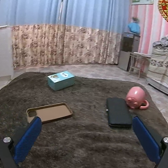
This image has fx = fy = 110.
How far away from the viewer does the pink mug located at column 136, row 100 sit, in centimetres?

I'd estimate 39.8 centimetres.

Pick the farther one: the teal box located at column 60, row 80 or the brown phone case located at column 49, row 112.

That would be the teal box.

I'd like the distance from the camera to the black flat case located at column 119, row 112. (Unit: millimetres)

Estimated at 368 millimetres.

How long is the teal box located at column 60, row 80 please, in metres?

Best guess, 0.129 metres.

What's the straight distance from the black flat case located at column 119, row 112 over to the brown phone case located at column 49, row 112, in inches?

Around 9.3 inches.

